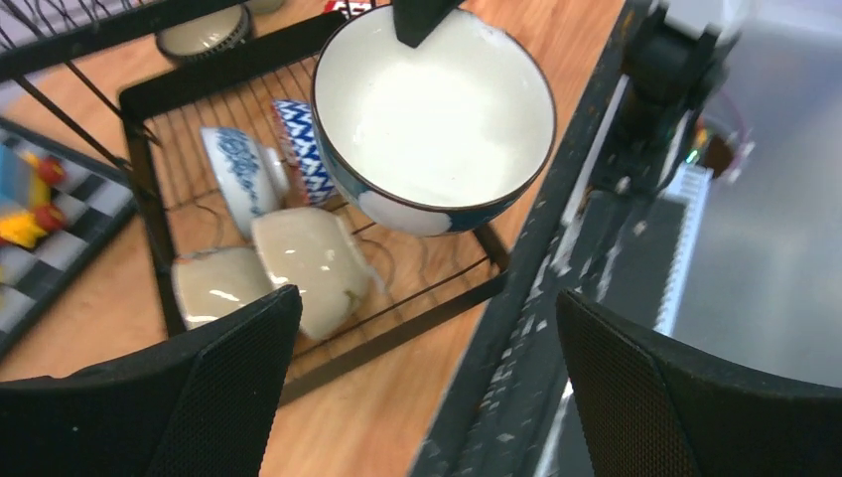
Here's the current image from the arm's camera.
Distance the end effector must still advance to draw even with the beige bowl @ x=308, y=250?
about 11.9 centimetres

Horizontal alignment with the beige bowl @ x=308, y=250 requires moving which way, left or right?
left

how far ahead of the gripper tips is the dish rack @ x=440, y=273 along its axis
about 16.1 centimetres

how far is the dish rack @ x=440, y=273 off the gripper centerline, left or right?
right by 0.9 centimetres

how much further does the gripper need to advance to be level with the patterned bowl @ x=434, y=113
about 12.6 centimetres

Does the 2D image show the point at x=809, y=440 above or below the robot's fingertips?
below

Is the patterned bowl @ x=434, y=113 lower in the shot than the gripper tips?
no

